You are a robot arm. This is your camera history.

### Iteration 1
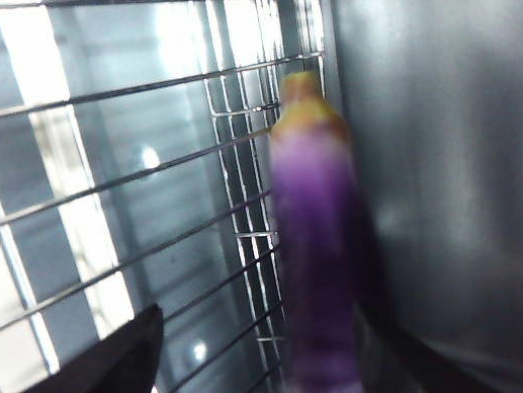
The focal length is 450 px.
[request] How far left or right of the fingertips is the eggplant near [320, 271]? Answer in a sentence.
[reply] The lateral offset of the eggplant near [320, 271] from the gripper fingertips is 2.5 centimeters right.
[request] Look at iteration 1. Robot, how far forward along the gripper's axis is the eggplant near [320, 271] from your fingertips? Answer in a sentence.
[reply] The approach-axis offset between the TCP and the eggplant near [320, 271] is 5.9 centimeters.

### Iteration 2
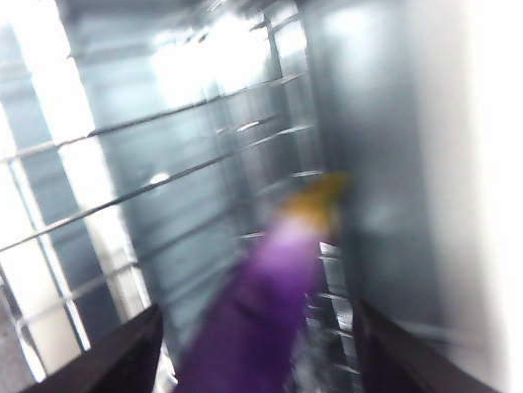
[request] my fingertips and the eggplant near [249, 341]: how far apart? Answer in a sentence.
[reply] Measured from the fingertips, the eggplant near [249, 341] is 4.6 centimeters away.
